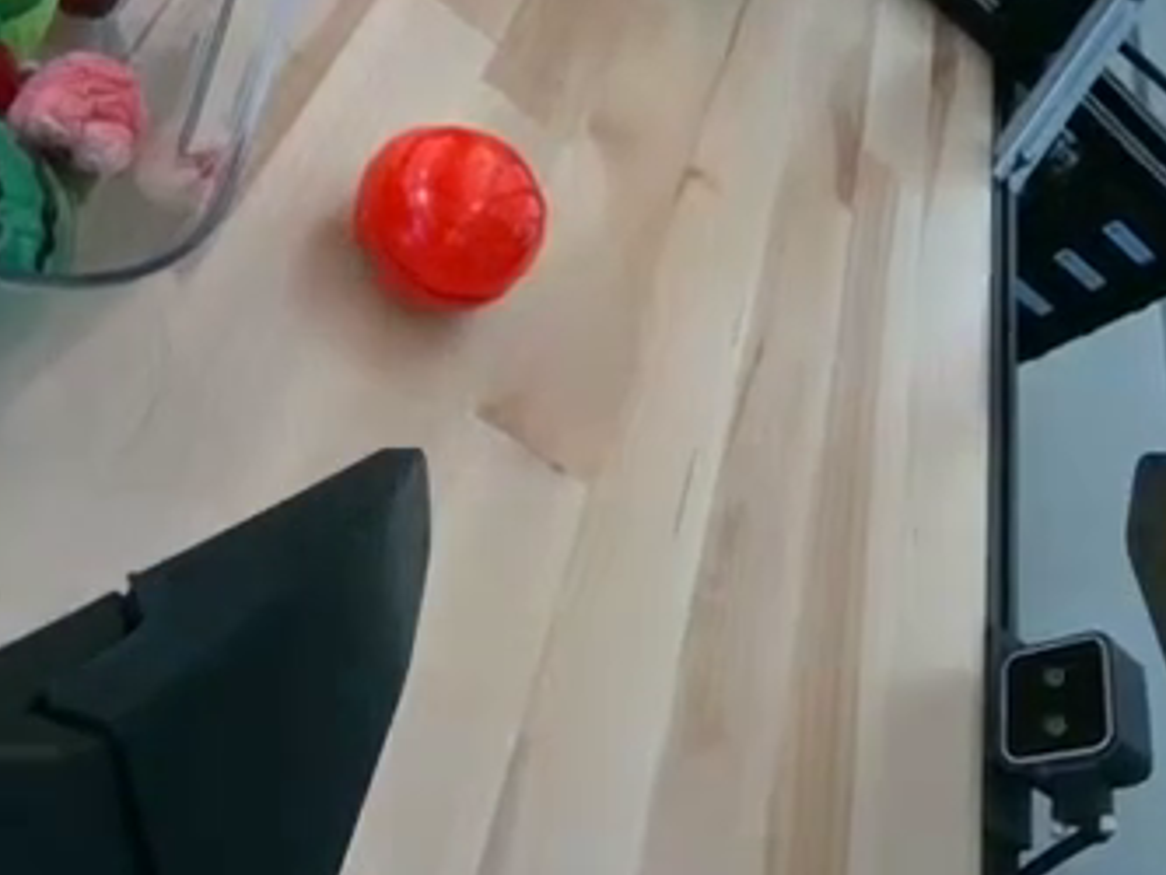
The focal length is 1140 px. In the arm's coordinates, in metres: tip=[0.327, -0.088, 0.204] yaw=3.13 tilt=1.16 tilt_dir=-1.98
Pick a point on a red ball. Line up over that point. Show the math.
Red ball: pixel (449, 204)
Spot straight below the gripper: (77, 852)
Error right in the picture ≈ 0.035 m
Error up in the picture ≈ 0.166 m
Picture right, in the arm's axes = (cos(yaw), sin(yaw)) = (cos(3.13), sin(3.13)) = (-1.000, 0.012)
Picture up, in the arm's axes = (-sin(yaw), cos(yaw)) = (-0.012, -1.000)
Move = error right × picture right + error up × picture up = 0.035 × (-1.000, 0.012) + 0.166 × (-0.012, -1.000) = (-0.037, -0.166) m
New position = tip + move = (0.327, -0.088) + (-0.037, -0.166) = (0.290, -0.254) m
Length of the move = √((-0.037)² + (-0.166)²) = 0.170 m
Lined up before the move (within 0.02 m)? 0.170 ≥ 0.02, so no
